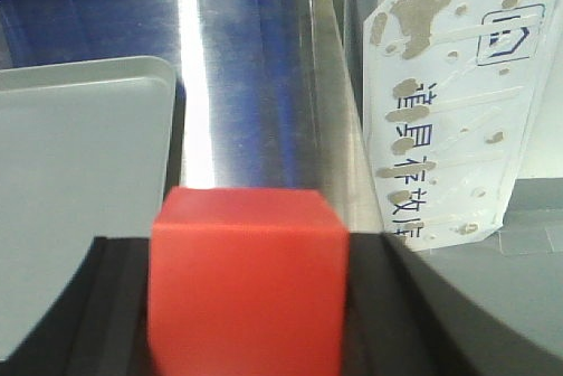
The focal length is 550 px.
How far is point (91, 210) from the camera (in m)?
0.360
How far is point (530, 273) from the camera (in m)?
1.123
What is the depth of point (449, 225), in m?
1.106
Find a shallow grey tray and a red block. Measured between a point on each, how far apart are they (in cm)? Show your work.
Shallow grey tray: pixel (12, 166), depth ~ 39.7 cm
Red block: pixel (248, 263), depth ~ 9.3 cm
Difference across the image ~ 16.7 cm
Depth difference = 39.7 - 9.3 = 30.4 cm
Straight-line distance = sqrt(difference across the image**2 + depth difference**2) = sqrt(16.7**2 + 30.4**2) = 34.7 cm
